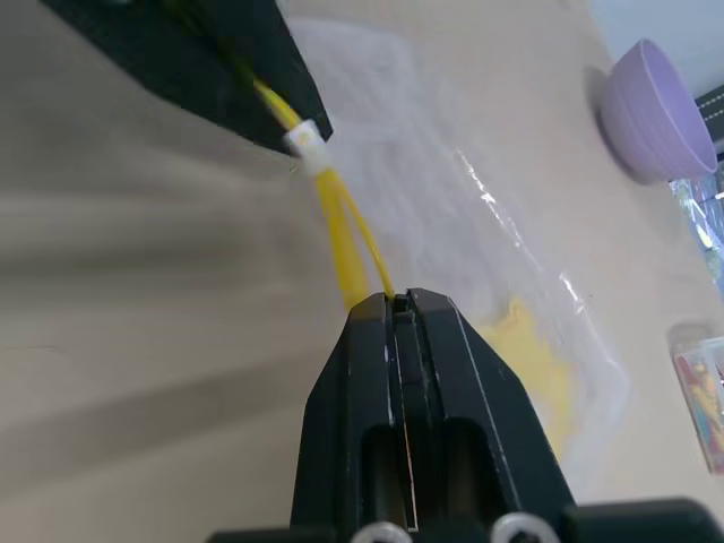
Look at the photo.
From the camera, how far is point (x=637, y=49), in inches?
Around 16 inches.
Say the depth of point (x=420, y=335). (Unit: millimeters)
76 millimeters, roughly.
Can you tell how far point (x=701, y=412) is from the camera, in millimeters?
The depth is 330 millimeters.
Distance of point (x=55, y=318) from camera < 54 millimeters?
No.
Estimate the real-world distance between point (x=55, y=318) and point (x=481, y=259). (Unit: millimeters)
Close to 169 millimeters.
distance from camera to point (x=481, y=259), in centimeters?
That's 21 centimeters.
